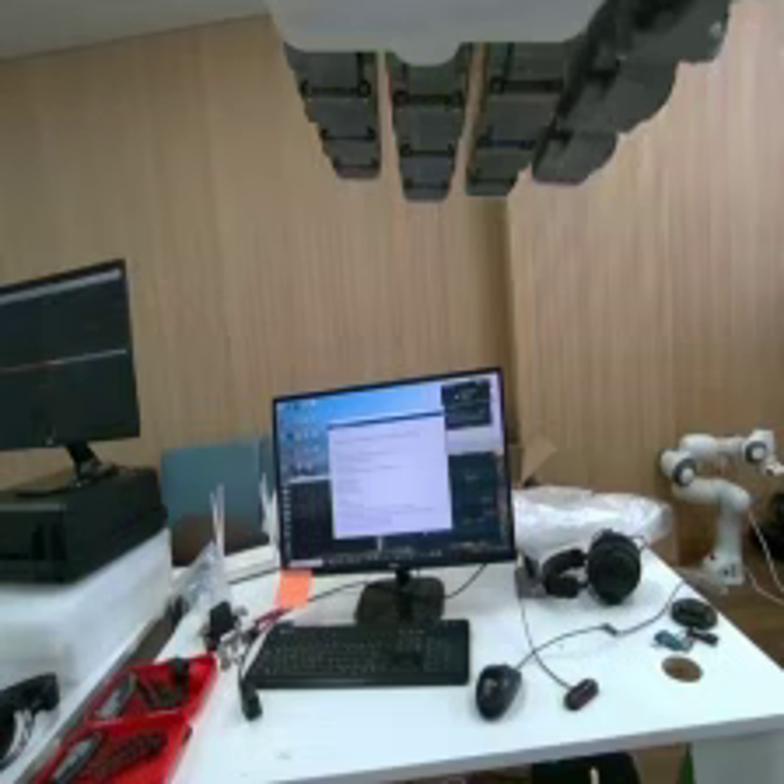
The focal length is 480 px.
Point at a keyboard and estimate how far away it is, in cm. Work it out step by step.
Location: (386, 656)
Endpoints: (256, 657), (466, 652)
Size in the image = √((466 − 256)² + (657 − 652)²) = 210 px
Actual size ≈ 43.1 cm
Depth = focal length × actual size ÷ size in the image = 480 × 43.1 ÷ 210 = 98.5 cm
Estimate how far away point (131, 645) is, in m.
1.141
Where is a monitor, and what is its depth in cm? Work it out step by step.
Location: (397, 477)
Endpoints: (277, 499), (507, 483)
Size in the image = √((507 − 277)² + (499 − 483)²) = 231 px
Actual size ≈ 53.7 cm
Depth = focal length × actual size ÷ size in the image = 480 × 53.7 ÷ 231 = 111.6 cm
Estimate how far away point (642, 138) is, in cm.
249.5
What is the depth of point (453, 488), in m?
1.078
